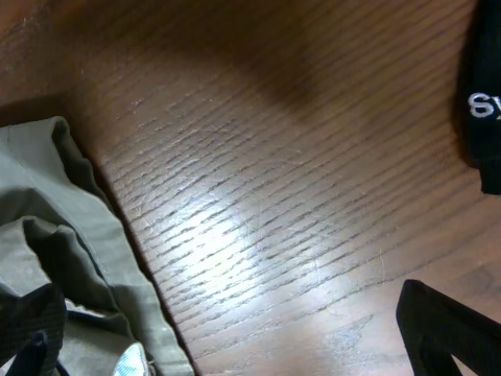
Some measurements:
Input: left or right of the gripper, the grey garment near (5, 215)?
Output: left
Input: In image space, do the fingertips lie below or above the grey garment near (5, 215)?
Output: below
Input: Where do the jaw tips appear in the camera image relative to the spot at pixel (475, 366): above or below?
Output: above
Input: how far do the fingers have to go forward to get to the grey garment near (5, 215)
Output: 2.0 inches
